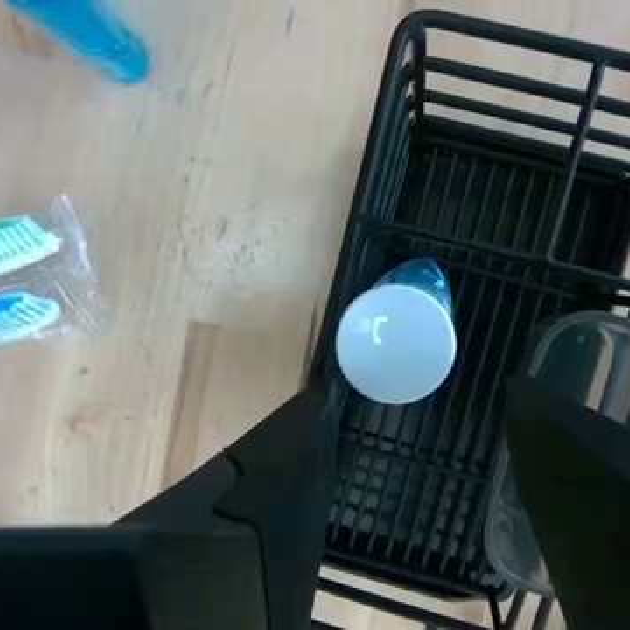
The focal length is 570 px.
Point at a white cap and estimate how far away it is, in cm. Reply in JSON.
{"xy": [394, 338], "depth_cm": 10.6}
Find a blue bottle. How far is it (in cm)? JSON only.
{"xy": [79, 34], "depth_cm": 15.9}
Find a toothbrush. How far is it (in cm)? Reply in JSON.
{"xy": [2, 317], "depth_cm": 19.9}
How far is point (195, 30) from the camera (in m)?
0.197
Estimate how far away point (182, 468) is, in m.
0.211
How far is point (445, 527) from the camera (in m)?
0.209
